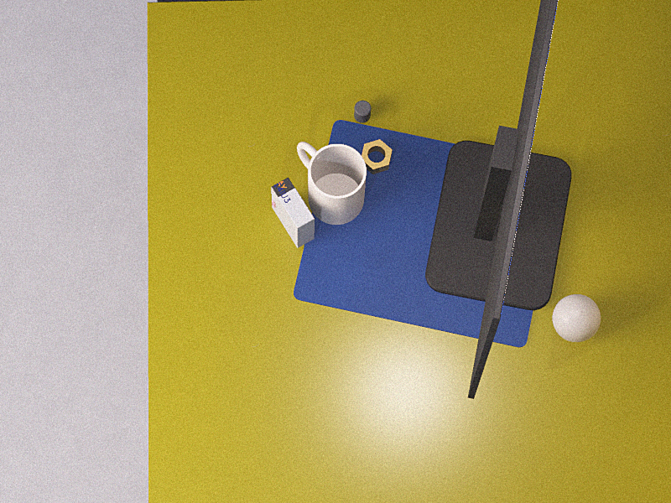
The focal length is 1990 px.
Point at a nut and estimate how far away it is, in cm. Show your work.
Location: (380, 148)
Edge pixels: (373, 142), (382, 171)
Apparent size = √((382 - 373)² + (171 - 142)²) = 30 px
Physical size ≈ 4.3 cm
Distance from the camera = focal length × physical size / apparent size = 1990 × 4.3 / 30 = 285.2 cm
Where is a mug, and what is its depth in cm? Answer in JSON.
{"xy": [335, 182], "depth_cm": 269.9}
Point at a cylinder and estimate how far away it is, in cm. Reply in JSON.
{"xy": [362, 111], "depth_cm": 270.7}
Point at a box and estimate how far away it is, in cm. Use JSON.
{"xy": [293, 212], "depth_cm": 260.0}
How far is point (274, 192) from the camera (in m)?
2.610
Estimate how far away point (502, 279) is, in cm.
214.2
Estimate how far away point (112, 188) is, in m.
3.587
